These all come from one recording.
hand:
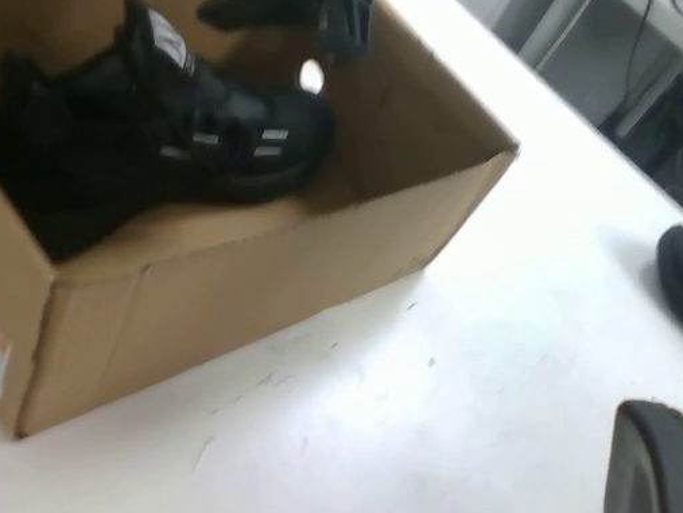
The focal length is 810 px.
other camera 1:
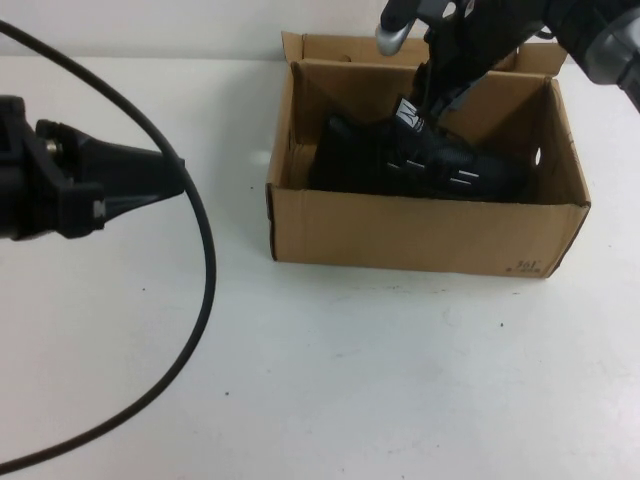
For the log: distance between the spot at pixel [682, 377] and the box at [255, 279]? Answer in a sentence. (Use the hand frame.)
It's about 39.8cm.
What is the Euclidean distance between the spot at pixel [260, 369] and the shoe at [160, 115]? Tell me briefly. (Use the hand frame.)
Around 15.5cm.
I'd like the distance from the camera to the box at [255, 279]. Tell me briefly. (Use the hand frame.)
41.3cm.
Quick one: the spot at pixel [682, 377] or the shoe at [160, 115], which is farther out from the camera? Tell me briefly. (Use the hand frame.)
The spot at pixel [682, 377].
